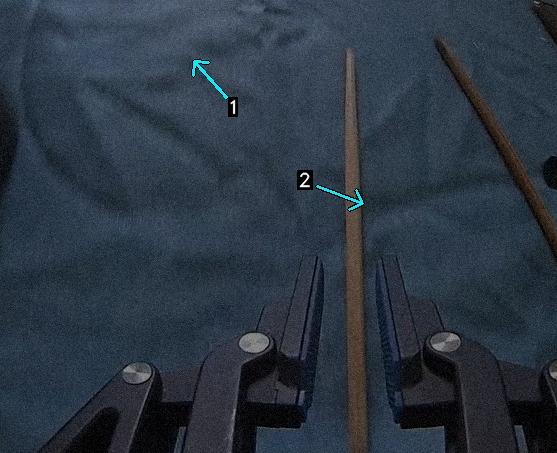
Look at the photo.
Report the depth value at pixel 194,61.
Roughly 20.4 cm.

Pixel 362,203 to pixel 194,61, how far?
Roughly 12.4 cm.

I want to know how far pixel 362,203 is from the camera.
Roughly 19.0 cm.

